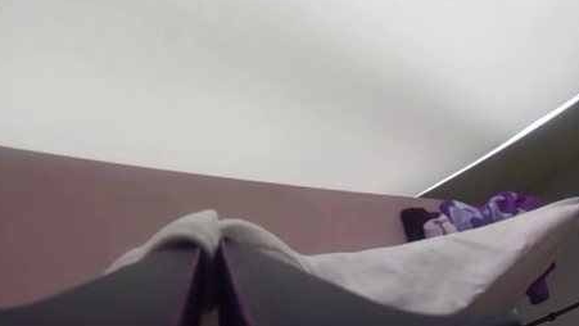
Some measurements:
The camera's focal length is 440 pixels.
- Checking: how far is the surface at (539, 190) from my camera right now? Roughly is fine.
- about 1813 mm
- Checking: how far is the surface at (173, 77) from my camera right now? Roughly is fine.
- about 472 mm
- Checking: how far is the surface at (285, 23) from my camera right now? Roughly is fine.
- about 472 mm
